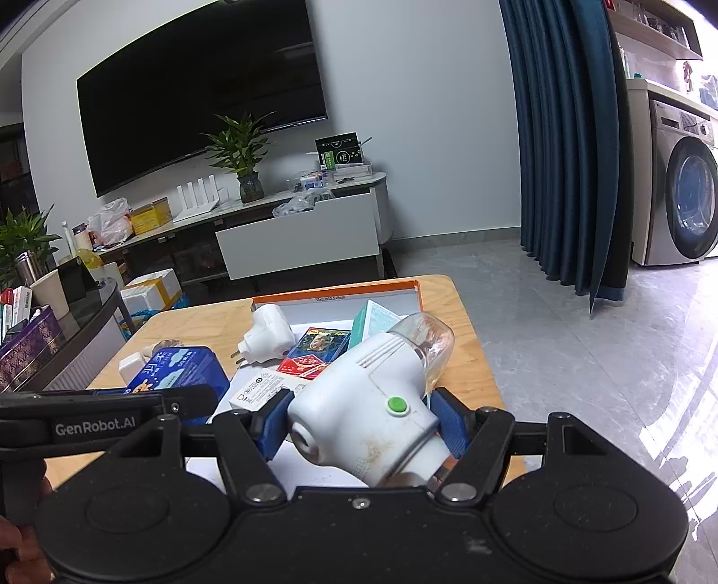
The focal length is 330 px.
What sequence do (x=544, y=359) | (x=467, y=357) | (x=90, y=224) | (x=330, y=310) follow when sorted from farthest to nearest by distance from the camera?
1. (x=90, y=224)
2. (x=544, y=359)
3. (x=330, y=310)
4. (x=467, y=357)

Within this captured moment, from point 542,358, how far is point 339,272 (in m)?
1.01

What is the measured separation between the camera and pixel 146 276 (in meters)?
1.27

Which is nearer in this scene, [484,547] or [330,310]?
[484,547]

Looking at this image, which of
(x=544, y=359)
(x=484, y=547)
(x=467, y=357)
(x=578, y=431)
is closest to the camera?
(x=484, y=547)

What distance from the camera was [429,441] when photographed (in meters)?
0.11

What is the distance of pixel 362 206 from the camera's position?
3.706ft

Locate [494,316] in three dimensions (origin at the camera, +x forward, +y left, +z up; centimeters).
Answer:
(108.2, -45.2, -0.6)

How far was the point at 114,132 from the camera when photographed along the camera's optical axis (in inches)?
48.29

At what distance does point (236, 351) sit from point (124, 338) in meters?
0.55

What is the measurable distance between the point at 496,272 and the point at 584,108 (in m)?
0.79

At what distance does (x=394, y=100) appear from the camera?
1.30 m

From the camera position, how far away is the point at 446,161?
1.45 metres

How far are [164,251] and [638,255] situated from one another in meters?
2.23

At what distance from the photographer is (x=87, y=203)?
1.46 metres

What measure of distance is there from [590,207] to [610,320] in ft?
1.30

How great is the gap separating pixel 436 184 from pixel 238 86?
3.494 ft

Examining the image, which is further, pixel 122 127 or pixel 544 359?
pixel 122 127

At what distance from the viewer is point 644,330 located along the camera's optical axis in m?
0.84

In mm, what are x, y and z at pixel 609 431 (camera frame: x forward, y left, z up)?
(597, -587, -276)

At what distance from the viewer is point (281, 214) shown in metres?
1.16

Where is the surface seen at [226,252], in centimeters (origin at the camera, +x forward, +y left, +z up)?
(119.6, 51.9, 24.1)

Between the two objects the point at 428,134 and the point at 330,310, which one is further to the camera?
the point at 428,134
